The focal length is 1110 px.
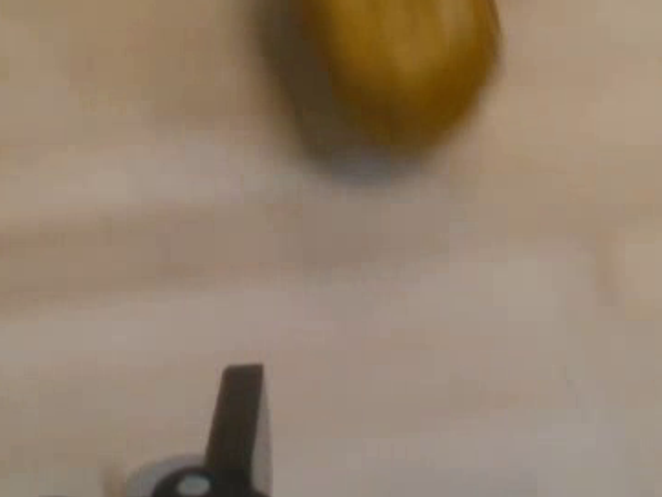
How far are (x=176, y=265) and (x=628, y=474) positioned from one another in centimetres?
14.7

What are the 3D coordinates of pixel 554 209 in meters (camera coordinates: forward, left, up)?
(0.341, -0.068, 0.012)

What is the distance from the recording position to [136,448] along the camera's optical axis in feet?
1.080

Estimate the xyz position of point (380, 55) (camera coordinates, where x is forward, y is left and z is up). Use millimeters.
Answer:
(298, -13, 52)

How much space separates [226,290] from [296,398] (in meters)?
0.039

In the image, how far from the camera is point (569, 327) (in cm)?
33.6

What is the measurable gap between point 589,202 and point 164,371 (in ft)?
0.455

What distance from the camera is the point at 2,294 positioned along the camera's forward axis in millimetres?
334

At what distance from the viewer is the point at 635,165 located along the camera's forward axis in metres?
0.343

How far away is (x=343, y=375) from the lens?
333 mm

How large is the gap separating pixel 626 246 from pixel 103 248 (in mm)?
159

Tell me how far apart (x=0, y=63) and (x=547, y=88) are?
17.1 centimetres

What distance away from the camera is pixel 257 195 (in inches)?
13.35

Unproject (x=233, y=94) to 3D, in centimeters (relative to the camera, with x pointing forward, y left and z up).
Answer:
(34.3, 3.0, 4.8)

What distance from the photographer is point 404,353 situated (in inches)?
13.17

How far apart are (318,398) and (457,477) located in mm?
47

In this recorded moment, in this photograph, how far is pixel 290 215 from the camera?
0.338 metres

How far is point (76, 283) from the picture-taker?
13.18 inches
